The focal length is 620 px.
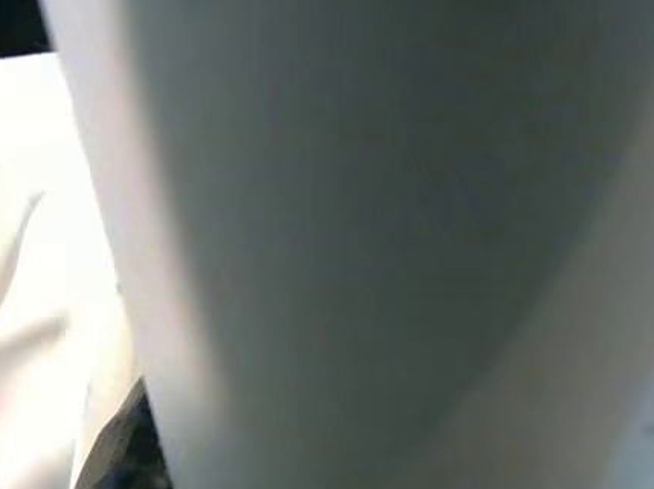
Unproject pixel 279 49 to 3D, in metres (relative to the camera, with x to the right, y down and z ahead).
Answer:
(-0.003, -0.014, 0.043)

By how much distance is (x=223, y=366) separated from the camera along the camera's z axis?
5.4cm

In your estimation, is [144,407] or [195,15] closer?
[195,15]

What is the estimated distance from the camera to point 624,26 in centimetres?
4.2

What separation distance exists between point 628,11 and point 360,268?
2.6 cm

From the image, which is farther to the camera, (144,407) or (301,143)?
(144,407)

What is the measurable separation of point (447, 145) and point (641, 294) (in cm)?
2.2

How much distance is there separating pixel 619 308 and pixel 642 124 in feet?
0.050

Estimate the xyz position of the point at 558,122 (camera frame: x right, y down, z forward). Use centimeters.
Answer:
(1.6, -0.9, 4.4)

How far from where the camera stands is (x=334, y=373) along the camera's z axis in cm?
5.1

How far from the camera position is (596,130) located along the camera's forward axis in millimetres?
45

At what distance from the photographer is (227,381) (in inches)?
2.16

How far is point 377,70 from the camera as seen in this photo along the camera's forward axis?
42 mm

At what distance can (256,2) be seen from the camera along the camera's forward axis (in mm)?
42

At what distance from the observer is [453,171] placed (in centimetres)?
4.4

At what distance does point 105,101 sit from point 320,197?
0.020 m

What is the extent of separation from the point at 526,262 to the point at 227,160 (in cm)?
2.4

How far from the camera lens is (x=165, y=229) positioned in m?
0.052

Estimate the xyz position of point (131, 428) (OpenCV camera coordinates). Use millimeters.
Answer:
(-21, 20, 66)
